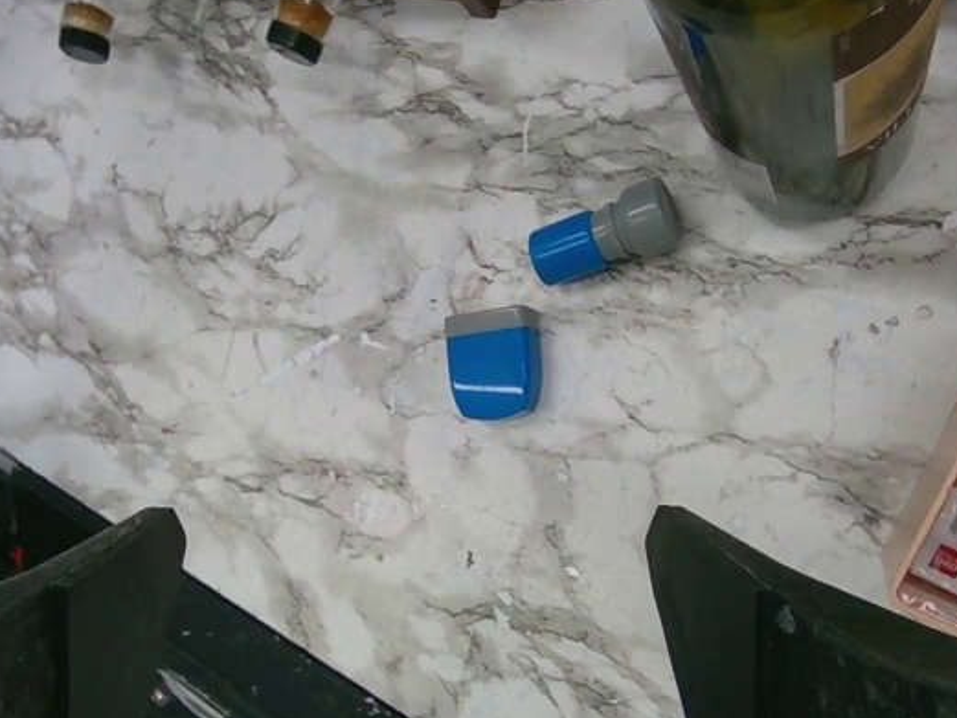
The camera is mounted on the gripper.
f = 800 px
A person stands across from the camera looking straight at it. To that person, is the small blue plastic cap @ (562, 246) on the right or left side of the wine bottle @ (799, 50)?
Right.
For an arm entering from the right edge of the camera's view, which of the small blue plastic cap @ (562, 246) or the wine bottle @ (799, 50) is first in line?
The wine bottle.
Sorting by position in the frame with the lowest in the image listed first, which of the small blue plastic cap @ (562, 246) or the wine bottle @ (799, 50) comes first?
The small blue plastic cap.
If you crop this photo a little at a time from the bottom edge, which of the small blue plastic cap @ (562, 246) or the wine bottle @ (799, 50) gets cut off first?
The small blue plastic cap.
